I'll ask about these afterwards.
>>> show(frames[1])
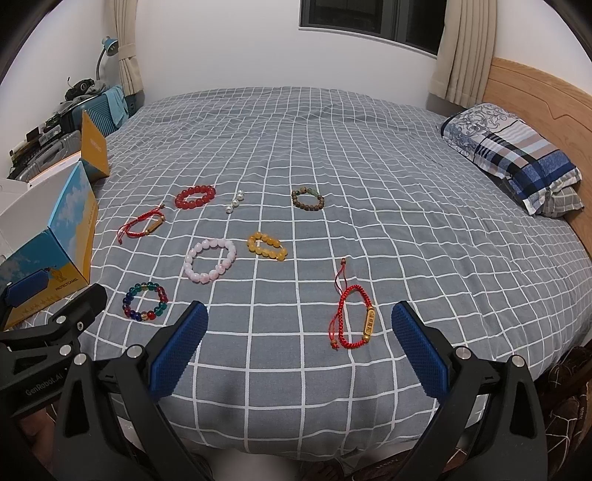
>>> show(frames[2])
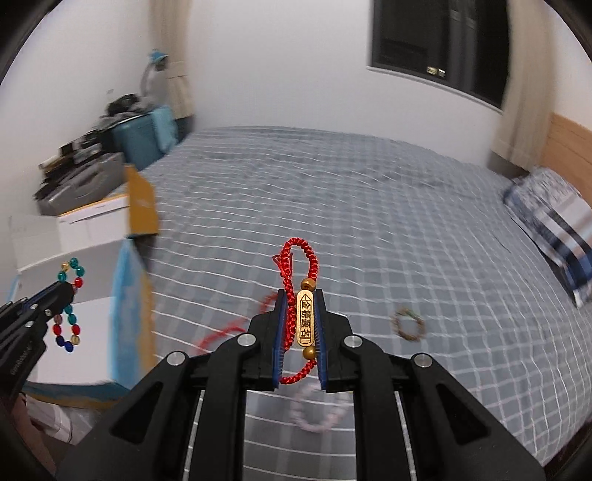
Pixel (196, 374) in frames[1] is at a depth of 0.168 m.
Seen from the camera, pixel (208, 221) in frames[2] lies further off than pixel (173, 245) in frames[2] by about 0.088 m.
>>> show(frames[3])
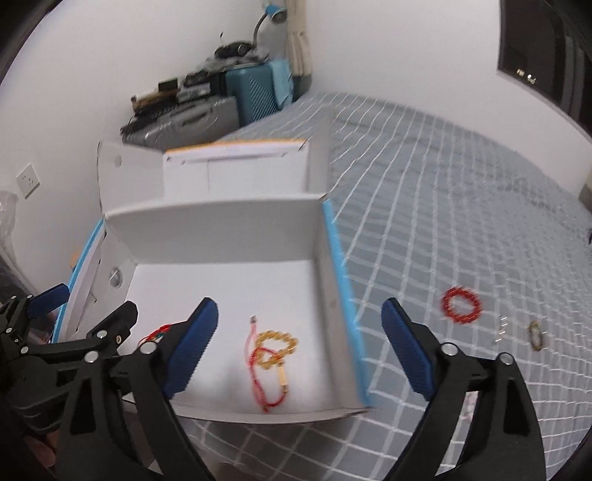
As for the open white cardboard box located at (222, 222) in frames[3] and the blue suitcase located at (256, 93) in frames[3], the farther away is the blue suitcase.
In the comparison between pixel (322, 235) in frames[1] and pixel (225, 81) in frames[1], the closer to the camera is pixel (322, 235) in frames[1].
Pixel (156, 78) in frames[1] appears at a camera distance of 0.876 m.
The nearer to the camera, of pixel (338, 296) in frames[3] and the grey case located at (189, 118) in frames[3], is pixel (338, 296) in frames[3].
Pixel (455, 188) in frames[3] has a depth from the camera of 0.561 m.
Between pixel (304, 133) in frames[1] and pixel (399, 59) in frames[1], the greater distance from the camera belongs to pixel (399, 59) in frames[1].
